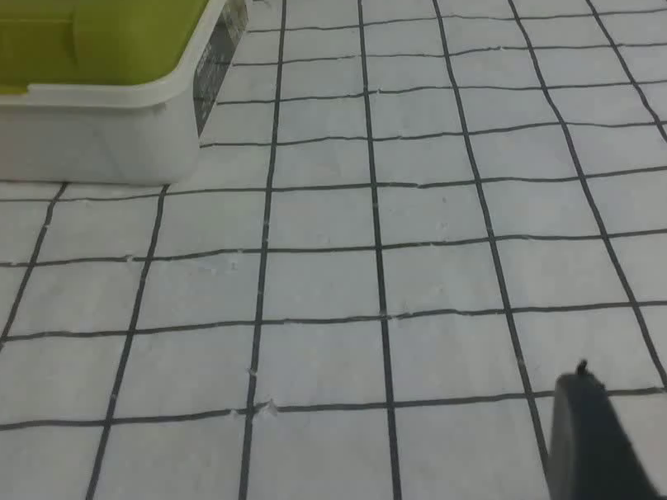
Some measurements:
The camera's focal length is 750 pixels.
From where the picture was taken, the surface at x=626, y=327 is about 29.4 centimeters away.
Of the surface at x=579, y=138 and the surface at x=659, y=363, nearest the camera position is the surface at x=659, y=363.
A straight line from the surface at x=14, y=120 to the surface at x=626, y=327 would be 28.6 centimeters long.
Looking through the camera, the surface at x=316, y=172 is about 38.3 centimeters away.
